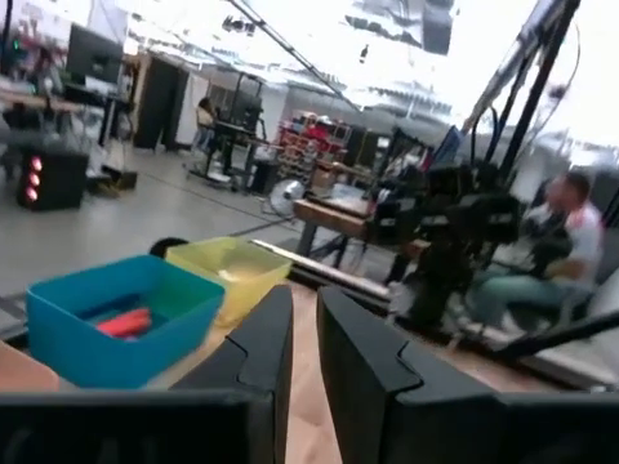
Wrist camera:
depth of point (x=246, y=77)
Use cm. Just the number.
503.6
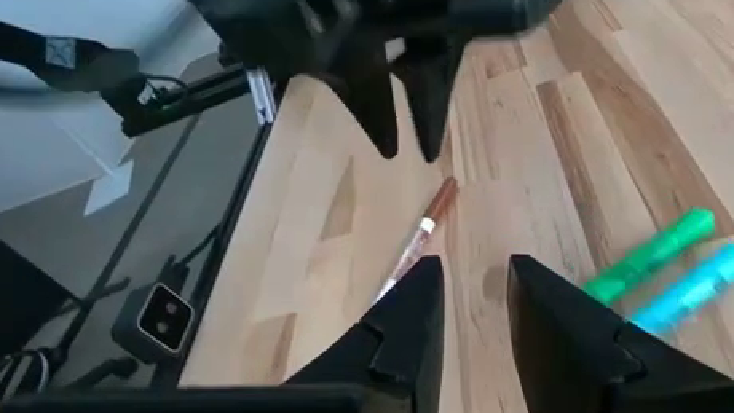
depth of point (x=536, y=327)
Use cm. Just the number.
8.0
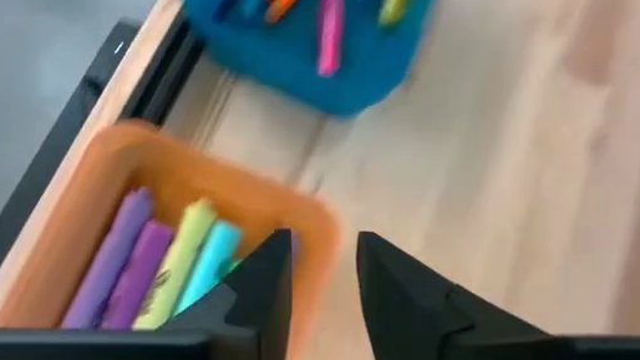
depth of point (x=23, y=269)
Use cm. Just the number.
16.9
